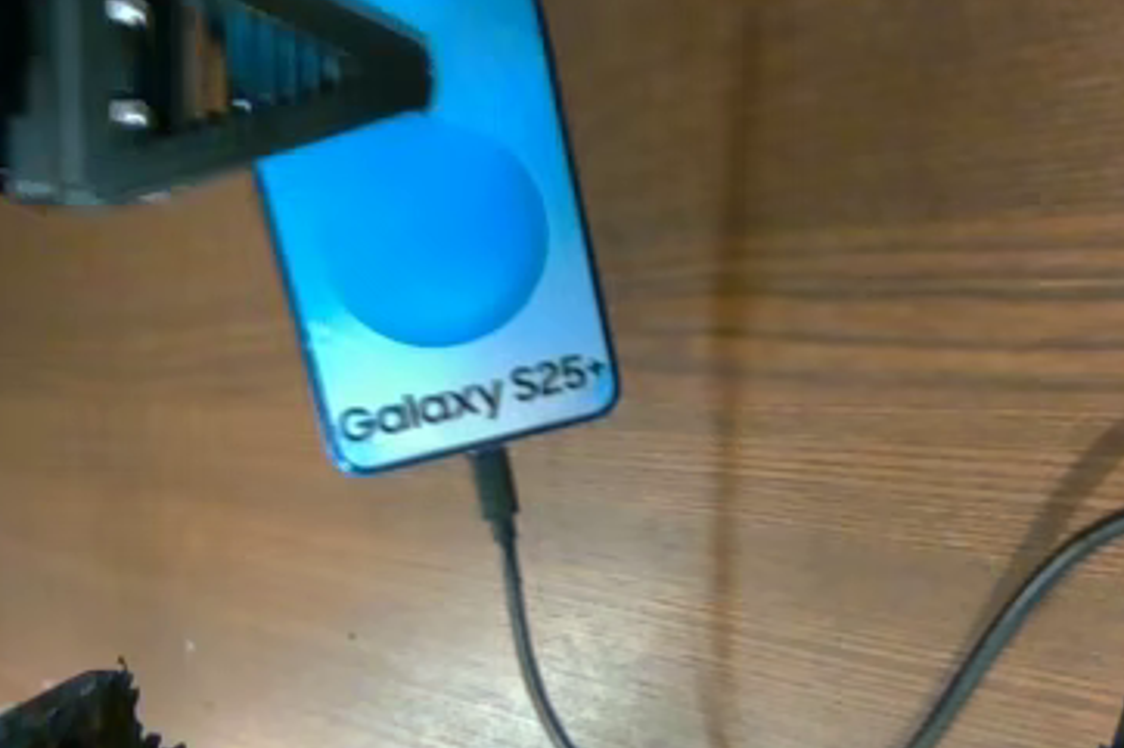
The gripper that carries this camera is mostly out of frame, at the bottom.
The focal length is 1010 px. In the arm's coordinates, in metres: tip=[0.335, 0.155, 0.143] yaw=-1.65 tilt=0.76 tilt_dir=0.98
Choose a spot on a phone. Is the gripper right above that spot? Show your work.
Phone: at (426, 209)
Where the gripper would land: (1100, 484)
Gap right in the picture ≈ -0.138 m
Gap up in the picture ≈ 0.059 m
Picture right, in the arm's axes = (cos(yaw), sin(yaw)) = (cos(-1.65), sin(-1.65)) = (-0.079, -0.997)
Picture up, in the arm's axes = (-sin(yaw), cos(yaw)) = (0.997, -0.079)
Move = gap right · picture right + gap up · picture up = -0.138 · (-0.079, -0.997) + 0.059 · (0.997, -0.079) = (0.070, 0.133) m
Goal = tip + move = (0.335, 0.155) + (0.070, 0.133) = (0.405, 0.288) m
Length of the move = √(0.070² + 0.133²) = 0.150 m
Lined up (within 0.02 m)? 0.150 ≥ 0.02, so no
